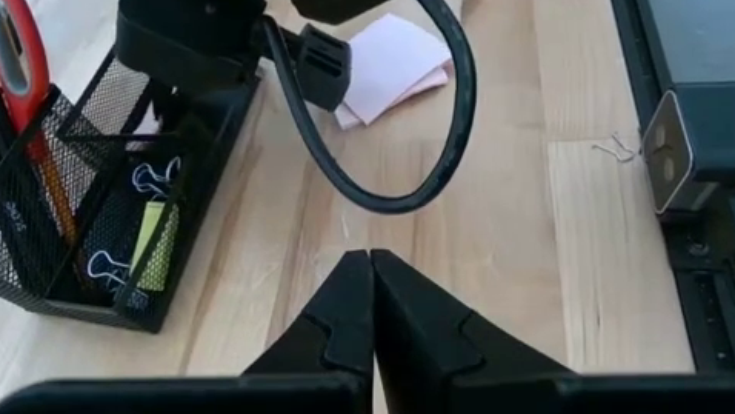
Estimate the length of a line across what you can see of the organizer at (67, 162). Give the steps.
Real span ≈ 16.9 cm
Opposite edges: (12, 302), (111, 53)
Apparent span = sqrt((111 - 12)^2 + (302 - 53)^2) = 268 px
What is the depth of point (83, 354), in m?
0.286
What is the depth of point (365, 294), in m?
0.082
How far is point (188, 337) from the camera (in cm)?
27.1
